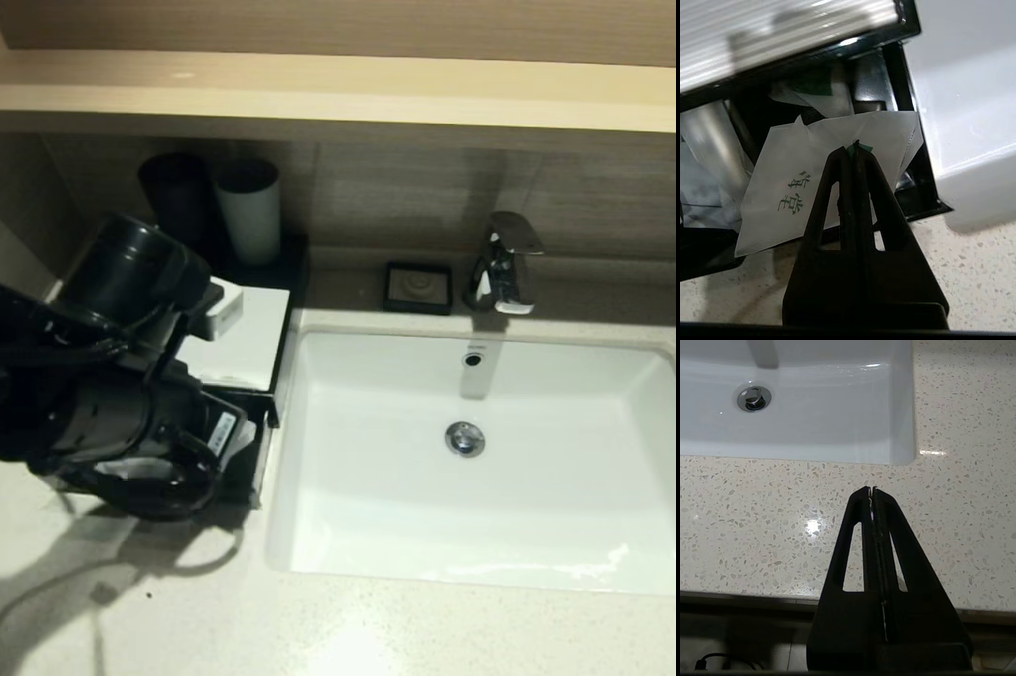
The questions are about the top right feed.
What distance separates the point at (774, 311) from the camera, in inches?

Maybe 9.8 in.

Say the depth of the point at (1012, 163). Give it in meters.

Around 0.327 m.

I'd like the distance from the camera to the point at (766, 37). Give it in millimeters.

Maybe 147 mm.

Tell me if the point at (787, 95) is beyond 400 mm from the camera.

no

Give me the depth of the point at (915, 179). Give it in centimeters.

Looks like 20.4 cm.

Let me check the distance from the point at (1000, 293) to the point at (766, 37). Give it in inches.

Estimated: 9.8 in.

